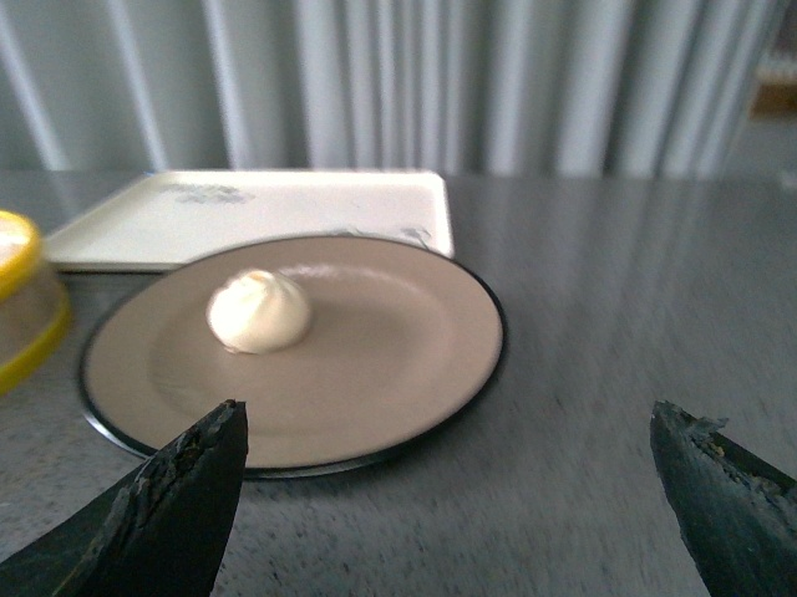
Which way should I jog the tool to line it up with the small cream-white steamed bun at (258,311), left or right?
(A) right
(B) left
B
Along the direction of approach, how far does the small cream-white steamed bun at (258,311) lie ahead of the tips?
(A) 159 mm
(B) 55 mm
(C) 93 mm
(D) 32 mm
A
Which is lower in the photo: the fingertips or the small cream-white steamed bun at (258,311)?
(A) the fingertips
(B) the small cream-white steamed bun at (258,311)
A
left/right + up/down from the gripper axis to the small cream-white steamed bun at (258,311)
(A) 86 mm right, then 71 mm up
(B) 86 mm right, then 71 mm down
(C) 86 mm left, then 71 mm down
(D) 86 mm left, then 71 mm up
C
